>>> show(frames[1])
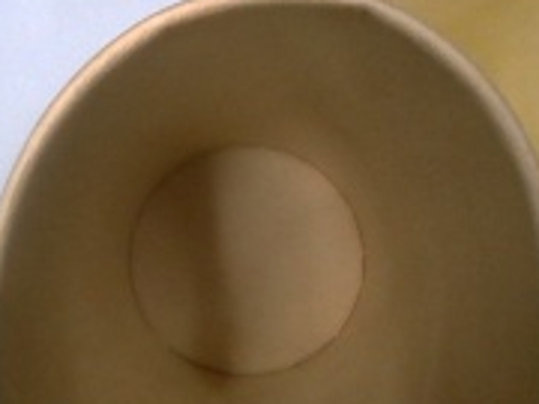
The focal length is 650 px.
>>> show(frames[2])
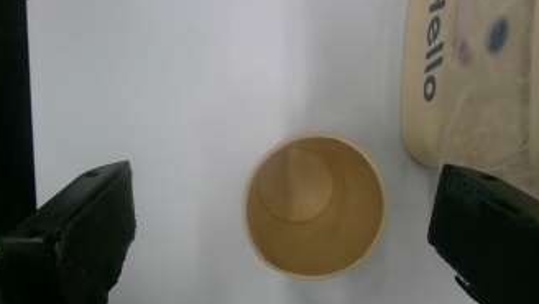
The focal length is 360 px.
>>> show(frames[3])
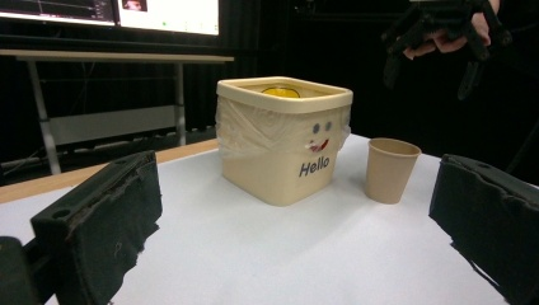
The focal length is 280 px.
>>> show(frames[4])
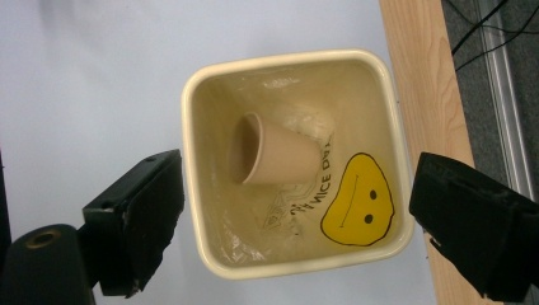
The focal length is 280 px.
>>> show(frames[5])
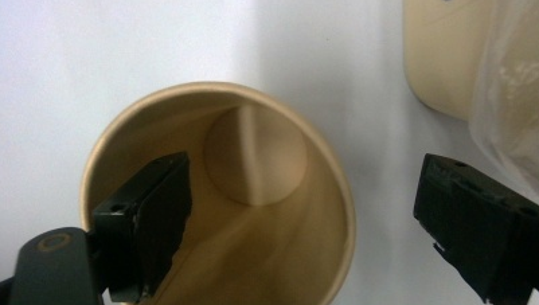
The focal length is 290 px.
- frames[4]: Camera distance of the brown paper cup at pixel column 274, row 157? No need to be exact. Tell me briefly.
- I'd say 264 millimeters.
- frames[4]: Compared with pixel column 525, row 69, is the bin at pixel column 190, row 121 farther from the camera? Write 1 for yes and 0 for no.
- 0
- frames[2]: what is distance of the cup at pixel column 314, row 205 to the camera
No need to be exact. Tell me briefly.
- The depth is 259 millimeters.
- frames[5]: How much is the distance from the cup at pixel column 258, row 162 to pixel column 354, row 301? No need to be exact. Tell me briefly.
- It comes to 101 millimeters.
